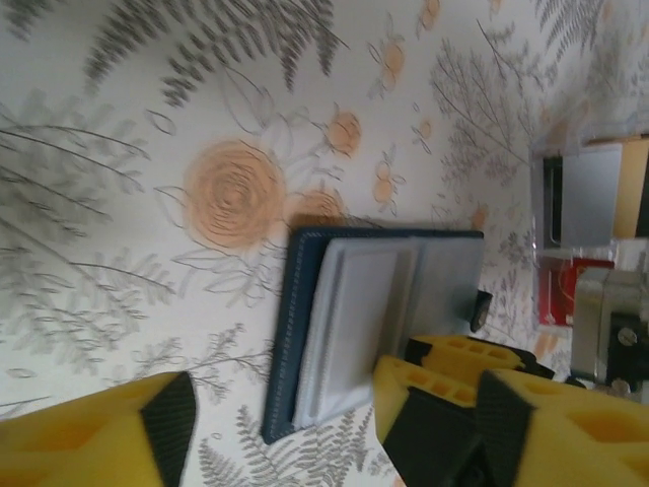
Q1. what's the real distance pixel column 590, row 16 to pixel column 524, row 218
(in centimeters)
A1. 16.5

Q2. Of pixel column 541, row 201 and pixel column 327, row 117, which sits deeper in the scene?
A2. pixel column 541, row 201

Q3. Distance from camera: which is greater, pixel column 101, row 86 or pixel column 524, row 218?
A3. pixel column 524, row 218

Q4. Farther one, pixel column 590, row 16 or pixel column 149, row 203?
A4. pixel column 590, row 16

